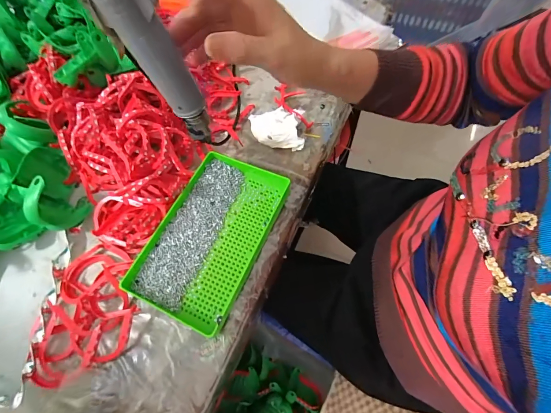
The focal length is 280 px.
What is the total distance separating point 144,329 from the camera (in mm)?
393

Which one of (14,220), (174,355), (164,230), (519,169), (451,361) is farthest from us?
(14,220)

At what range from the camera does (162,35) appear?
0.738ft

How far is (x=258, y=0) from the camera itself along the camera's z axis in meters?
0.233

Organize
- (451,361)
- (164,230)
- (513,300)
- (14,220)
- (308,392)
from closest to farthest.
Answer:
(513,300) → (451,361) → (164,230) → (14,220) → (308,392)

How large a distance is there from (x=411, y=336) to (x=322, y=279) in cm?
20.1

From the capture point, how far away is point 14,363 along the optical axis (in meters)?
0.382

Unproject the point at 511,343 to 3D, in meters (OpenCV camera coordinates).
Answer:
(0.159, 0.092, 0.192)

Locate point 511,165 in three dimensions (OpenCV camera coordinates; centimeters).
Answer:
(20.4, -3.5, 24.5)

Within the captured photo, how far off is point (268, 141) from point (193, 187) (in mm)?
156

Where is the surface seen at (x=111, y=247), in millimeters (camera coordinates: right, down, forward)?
(-253, 63, 439)

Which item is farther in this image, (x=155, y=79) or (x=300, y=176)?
(x=300, y=176)

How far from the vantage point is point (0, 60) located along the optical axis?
1.834 feet

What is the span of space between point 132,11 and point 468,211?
0.325m

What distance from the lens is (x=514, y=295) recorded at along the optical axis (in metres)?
0.203

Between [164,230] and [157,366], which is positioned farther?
[164,230]

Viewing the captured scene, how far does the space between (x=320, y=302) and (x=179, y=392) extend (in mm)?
279

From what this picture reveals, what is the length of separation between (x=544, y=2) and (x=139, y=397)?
5.683 feet

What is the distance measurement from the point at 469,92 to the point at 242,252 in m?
0.354

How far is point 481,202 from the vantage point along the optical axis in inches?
10.37

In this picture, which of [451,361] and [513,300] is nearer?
[513,300]

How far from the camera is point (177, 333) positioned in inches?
15.22

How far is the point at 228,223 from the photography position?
43.9 cm
